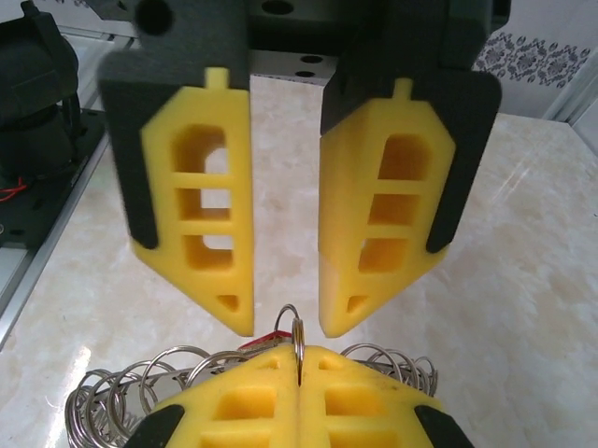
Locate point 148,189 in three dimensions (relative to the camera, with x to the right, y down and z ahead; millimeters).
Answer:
(-31, -8, 74)

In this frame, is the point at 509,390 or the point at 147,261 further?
the point at 509,390

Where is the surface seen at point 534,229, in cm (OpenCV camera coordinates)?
(28.5, 0.1, 44.0)

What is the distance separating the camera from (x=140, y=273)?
314 millimetres

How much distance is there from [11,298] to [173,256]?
0.28m

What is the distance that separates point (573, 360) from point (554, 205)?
228 mm

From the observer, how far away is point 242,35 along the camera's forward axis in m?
0.07

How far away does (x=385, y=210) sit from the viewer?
89mm

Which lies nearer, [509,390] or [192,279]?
[192,279]

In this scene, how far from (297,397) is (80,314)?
0.907ft

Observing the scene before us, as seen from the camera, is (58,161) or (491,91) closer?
(491,91)

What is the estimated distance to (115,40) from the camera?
559 mm

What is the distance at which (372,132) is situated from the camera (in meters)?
0.07

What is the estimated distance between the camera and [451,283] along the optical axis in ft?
1.20

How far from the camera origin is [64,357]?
0.853ft

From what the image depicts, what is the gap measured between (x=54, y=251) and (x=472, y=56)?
34.8cm

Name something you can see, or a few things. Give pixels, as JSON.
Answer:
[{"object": "keyring", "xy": [112, 401]}]

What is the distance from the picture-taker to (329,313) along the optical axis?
9.8cm
